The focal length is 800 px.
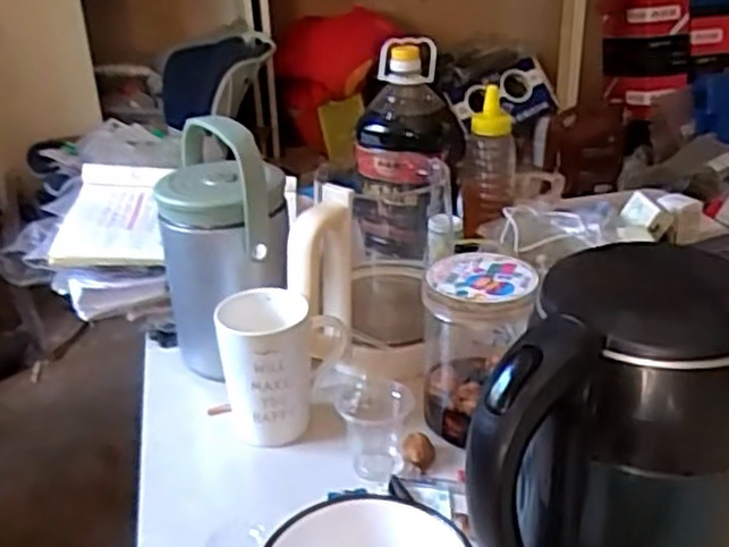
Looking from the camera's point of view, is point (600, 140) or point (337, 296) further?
point (600, 140)

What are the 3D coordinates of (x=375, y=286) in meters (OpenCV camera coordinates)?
(0.013, 0.015, 0.909)

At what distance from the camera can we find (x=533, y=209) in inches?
39.90

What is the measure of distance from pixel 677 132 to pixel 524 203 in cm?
147.0

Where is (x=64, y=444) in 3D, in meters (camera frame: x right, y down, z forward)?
(-0.537, 0.305, 1.416)

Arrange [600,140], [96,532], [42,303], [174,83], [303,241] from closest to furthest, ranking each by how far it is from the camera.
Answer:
[303,241] < [96,532] < [42,303] < [174,83] < [600,140]

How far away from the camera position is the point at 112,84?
2035mm

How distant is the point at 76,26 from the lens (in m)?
1.840

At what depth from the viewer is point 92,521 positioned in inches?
49.22

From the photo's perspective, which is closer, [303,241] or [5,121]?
[303,241]

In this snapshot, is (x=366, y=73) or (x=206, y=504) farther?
(x=366, y=73)

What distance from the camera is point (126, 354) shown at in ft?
5.610

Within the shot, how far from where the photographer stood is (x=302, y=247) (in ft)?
2.437

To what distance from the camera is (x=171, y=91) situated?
6.584ft

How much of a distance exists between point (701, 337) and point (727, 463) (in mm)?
87

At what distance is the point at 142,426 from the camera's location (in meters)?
0.763

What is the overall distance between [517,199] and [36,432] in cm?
96.9

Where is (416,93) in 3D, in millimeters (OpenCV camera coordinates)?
(67, -230, 1022)

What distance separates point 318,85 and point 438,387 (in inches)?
58.14

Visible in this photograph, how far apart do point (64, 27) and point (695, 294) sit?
1.730m

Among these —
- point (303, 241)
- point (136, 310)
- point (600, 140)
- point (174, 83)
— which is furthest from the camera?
point (600, 140)

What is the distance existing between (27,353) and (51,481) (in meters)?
0.374

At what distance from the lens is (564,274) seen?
0.494 m
